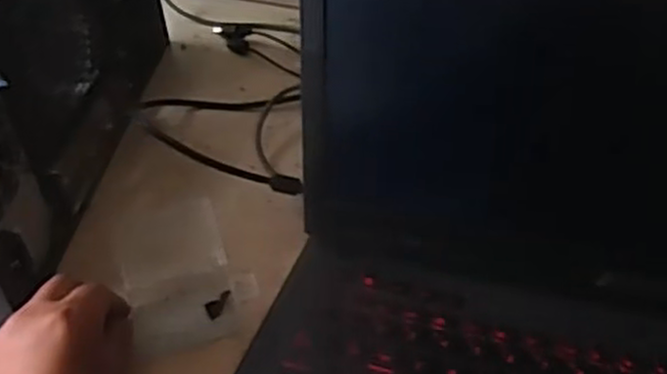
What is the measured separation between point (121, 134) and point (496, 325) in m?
0.381

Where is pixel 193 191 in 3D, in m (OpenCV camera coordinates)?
(-0.111, 0.004, 0.592)

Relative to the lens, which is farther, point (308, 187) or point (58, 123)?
point (58, 123)

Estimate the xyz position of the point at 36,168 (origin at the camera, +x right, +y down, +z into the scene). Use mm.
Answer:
(-198, -12, 508)

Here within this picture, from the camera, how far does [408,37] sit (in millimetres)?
788

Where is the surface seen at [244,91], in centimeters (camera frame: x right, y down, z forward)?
(-8.3, -9.1, 70.9)

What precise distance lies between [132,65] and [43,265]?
229 millimetres

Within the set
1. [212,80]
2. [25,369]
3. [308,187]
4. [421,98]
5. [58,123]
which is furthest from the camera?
[421,98]

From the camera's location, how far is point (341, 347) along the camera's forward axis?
1.344 ft

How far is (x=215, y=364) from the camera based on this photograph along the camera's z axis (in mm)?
453

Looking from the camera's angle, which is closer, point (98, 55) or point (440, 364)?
point (440, 364)

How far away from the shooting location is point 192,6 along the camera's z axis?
839 mm

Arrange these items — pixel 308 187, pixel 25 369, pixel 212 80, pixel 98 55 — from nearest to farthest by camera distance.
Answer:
1. pixel 25 369
2. pixel 308 187
3. pixel 98 55
4. pixel 212 80

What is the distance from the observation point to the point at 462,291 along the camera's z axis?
433mm

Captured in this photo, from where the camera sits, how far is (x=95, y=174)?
59.5 centimetres

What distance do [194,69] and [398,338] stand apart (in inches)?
16.58

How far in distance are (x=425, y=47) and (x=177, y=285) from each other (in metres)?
0.416

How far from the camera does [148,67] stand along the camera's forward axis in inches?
28.24

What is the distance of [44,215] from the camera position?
0.515 m

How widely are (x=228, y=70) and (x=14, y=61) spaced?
0.899ft

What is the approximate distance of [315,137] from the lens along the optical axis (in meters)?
0.437

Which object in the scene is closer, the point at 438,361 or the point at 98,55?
the point at 438,361
